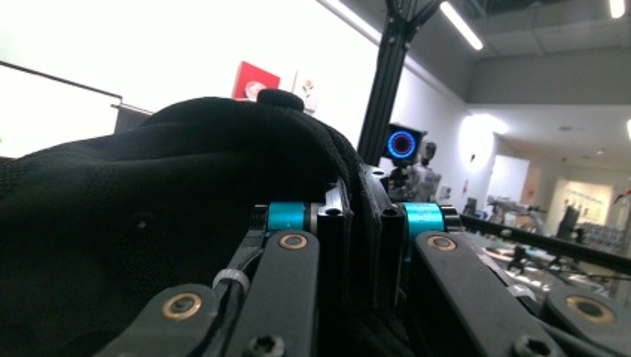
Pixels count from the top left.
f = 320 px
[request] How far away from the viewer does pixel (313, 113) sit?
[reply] 389.6 centimeters
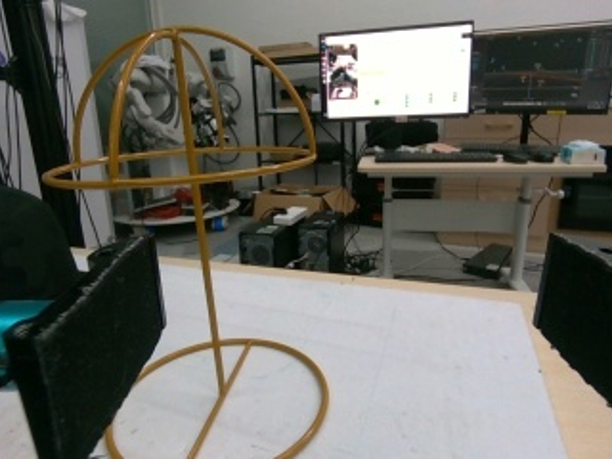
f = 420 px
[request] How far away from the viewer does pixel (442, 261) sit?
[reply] 233.5 centimeters
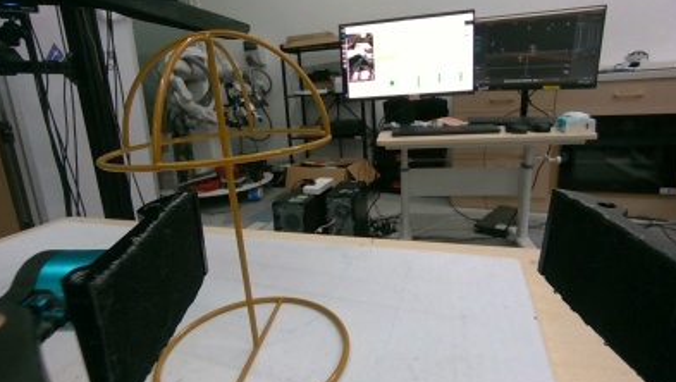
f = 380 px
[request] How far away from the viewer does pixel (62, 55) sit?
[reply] 175.7 centimeters
